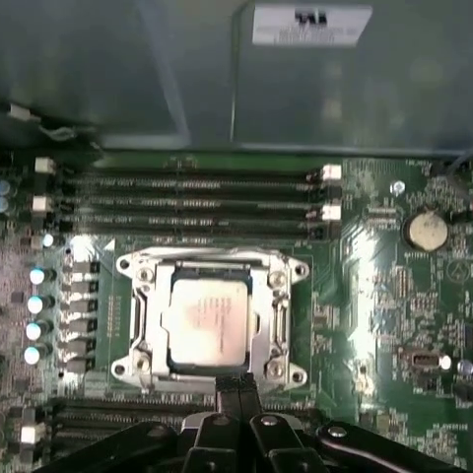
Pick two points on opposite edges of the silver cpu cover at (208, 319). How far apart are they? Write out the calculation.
Physical size ≈ 8.2 cm
Opposite edges: (131, 318), (290, 321)
Size in the image = sqrt((290 - 131)^2 + (321 - 318)^2) = 159 px
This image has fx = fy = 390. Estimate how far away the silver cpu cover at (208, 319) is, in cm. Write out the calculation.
Distance from the camera = focal length * physical size / size in the image = 390 * 8.2 / 159 = 20.1 cm
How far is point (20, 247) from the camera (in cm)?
21.4
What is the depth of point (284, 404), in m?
0.204
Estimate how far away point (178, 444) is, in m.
0.104
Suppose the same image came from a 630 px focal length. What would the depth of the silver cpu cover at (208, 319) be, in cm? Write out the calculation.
Distance from the camera = focal length * physical size / size in the image = 630 * 8.2 / 159 = 32.5 cm
